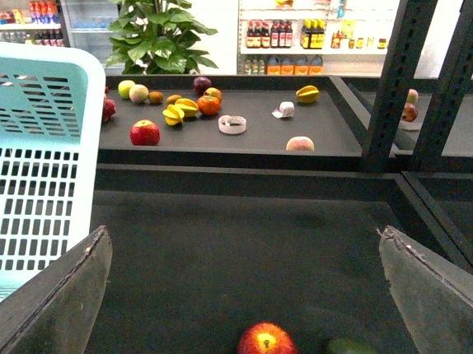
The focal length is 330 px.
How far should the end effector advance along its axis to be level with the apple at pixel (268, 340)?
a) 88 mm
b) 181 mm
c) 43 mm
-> b
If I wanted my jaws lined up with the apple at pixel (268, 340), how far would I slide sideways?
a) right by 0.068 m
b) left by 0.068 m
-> a
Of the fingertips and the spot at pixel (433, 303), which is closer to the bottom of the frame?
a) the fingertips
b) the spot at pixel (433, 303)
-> b
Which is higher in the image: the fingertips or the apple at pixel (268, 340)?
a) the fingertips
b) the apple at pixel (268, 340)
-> a
